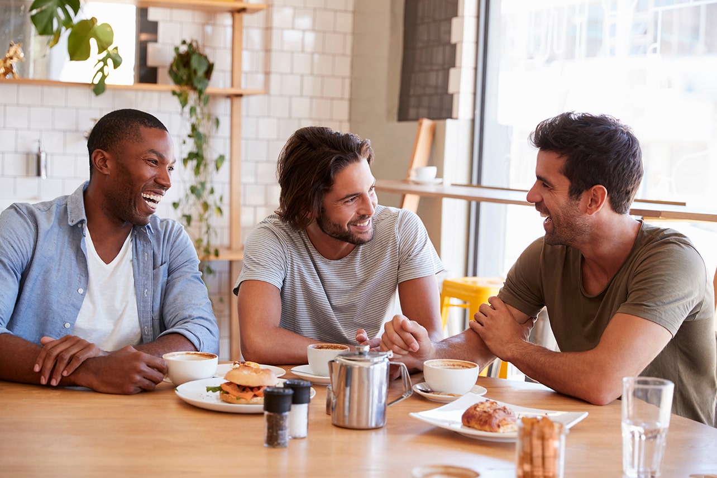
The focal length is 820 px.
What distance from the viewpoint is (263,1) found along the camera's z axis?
4.96 m

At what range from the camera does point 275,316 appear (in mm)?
2193

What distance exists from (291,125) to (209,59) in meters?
0.63

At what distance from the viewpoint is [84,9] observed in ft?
15.1

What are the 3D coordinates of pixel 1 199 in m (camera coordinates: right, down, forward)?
(-1.98, -0.22, 4.52)

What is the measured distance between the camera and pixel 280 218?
2426 millimetres

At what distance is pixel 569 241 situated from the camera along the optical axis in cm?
204

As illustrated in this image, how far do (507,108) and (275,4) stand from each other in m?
1.69

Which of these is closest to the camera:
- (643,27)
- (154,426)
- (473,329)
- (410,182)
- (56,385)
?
(154,426)

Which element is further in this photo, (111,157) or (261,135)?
(261,135)

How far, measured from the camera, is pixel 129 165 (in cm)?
224

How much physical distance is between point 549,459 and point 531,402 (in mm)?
610

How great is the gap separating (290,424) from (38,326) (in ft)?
3.33

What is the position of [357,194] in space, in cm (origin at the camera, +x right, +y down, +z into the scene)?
(0, -13, 231)

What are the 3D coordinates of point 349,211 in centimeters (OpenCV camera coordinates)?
(-2, -8, 231)

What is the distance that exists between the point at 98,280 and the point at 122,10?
2.97 metres

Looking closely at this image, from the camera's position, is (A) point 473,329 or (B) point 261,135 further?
(B) point 261,135

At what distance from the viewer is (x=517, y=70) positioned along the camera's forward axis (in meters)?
4.07

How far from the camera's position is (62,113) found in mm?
4664

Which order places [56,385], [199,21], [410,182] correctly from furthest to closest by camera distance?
1. [199,21]
2. [410,182]
3. [56,385]

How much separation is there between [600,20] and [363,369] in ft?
8.67

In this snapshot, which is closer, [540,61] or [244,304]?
[244,304]

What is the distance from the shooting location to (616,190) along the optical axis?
6.64 ft
